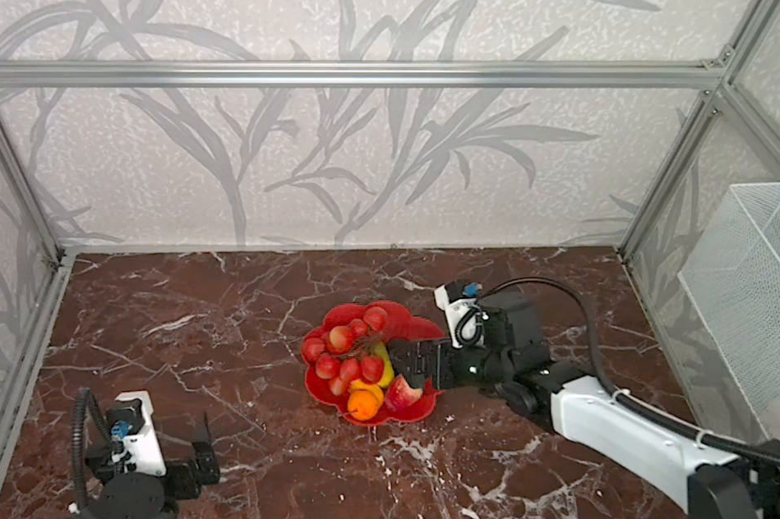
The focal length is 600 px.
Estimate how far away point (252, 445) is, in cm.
96.5
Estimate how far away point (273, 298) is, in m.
1.161
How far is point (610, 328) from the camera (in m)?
1.116
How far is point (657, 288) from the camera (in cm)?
121.3
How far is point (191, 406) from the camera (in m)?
1.011
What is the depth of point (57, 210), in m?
1.192
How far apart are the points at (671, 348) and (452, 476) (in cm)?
54.0
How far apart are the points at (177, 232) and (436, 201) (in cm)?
53.2
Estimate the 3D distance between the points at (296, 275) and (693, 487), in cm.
83.1
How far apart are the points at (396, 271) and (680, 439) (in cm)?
73.1
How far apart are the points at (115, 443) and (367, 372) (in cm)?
44.2
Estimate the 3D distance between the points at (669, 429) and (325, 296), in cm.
71.0
